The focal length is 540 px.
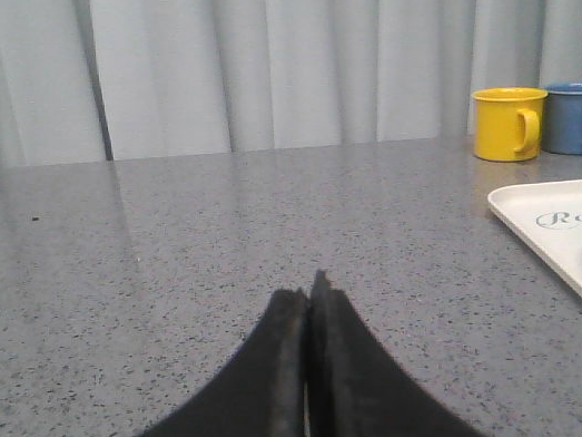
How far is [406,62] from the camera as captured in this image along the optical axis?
2.210 ft

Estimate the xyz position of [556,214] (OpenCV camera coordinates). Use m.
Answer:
(0.207, -0.003, 0.420)

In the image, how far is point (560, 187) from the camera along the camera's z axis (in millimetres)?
453

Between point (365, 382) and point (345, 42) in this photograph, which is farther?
point (345, 42)

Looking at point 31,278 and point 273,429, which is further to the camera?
point 31,278

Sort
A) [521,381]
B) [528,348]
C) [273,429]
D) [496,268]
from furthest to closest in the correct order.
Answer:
[496,268], [528,348], [521,381], [273,429]

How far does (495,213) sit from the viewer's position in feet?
1.380

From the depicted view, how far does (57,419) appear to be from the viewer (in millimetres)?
255

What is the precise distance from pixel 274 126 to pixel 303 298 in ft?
1.968

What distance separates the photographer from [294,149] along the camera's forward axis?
70.2 cm

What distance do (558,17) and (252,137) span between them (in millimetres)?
410

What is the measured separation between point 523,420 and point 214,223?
1.006ft

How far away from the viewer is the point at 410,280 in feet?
1.134

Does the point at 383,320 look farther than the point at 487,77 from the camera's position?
No

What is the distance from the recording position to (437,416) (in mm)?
71

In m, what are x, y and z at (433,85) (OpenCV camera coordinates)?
(0.181, -0.169, 0.686)

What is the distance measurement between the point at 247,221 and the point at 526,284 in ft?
0.768

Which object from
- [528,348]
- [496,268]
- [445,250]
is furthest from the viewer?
[445,250]

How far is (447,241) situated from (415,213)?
0.063 metres

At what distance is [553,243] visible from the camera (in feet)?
1.221

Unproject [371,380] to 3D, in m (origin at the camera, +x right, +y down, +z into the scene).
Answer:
(0.012, 0.024, 0.081)

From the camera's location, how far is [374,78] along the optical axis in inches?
27.11

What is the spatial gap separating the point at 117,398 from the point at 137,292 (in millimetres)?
108
